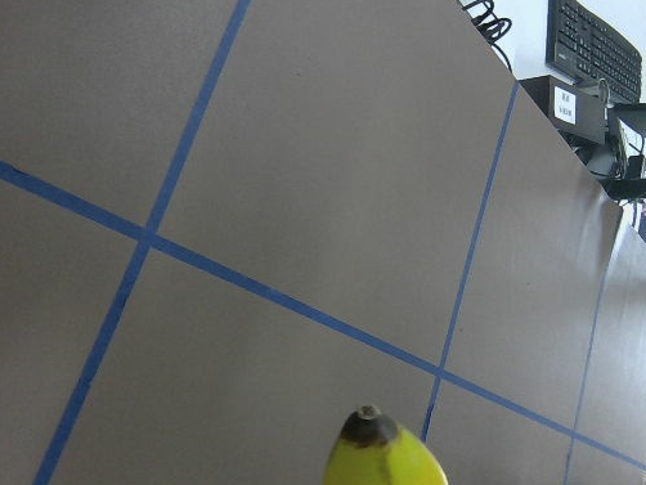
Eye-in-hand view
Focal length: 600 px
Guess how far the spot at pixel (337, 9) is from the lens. Depth: 0.548 metres.
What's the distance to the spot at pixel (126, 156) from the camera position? About 0.415 metres from the camera.
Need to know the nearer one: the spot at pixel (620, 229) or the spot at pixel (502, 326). That's the spot at pixel (502, 326).
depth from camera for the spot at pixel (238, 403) 0.488 metres or so.
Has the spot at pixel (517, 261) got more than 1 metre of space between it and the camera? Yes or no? No.
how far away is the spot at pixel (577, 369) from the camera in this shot Around 0.939 metres.
